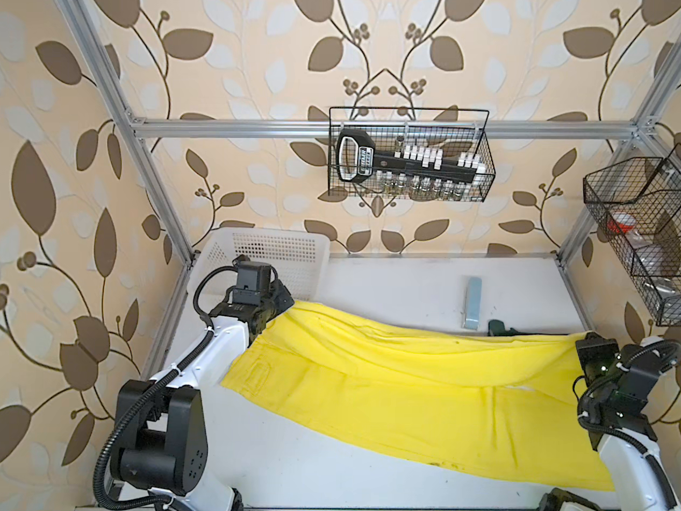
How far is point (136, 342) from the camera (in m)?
0.978
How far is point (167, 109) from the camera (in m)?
0.923
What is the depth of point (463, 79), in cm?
86.2
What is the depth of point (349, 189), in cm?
110.9
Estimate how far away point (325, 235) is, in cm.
114.3
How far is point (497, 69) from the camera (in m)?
0.848
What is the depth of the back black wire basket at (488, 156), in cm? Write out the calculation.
Edge pixels: (487, 110), (490, 202)
Real size ≈ 20.9 cm
Size in pixels = √((490 - 487)² + (202 - 110)²) = 92 px
Focal length ≈ 400 px
Distance = focal length · real size / size in pixels = 400 · 20.9 / 92 = 90.9 cm
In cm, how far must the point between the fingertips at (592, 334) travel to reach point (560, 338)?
5.9
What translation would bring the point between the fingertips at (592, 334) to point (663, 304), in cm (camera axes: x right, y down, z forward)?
1.2, -6.6, -17.3
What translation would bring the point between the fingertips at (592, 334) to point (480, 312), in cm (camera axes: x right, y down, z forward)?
-15.2, -3.4, 24.4
